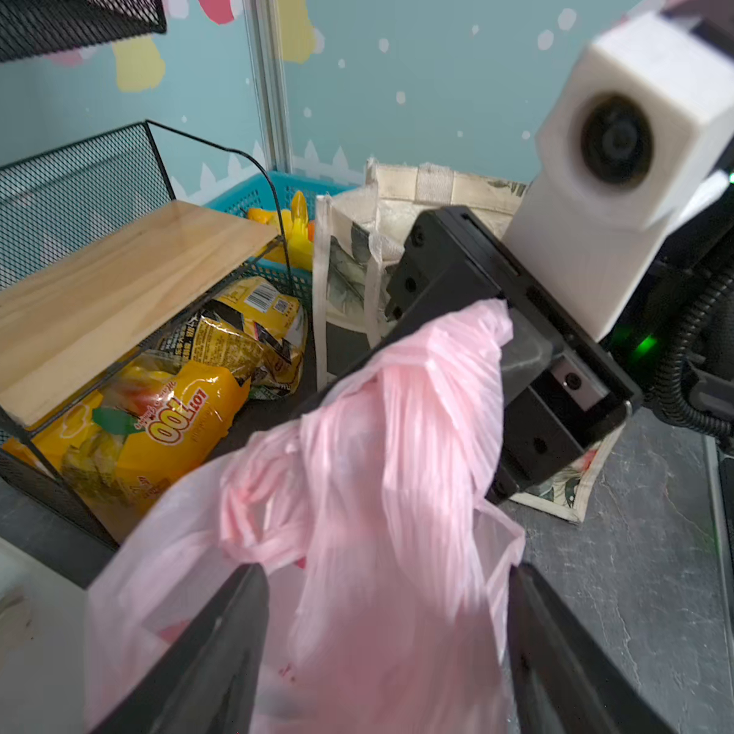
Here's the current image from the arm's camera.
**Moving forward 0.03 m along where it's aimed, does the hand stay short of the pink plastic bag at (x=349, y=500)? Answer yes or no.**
no

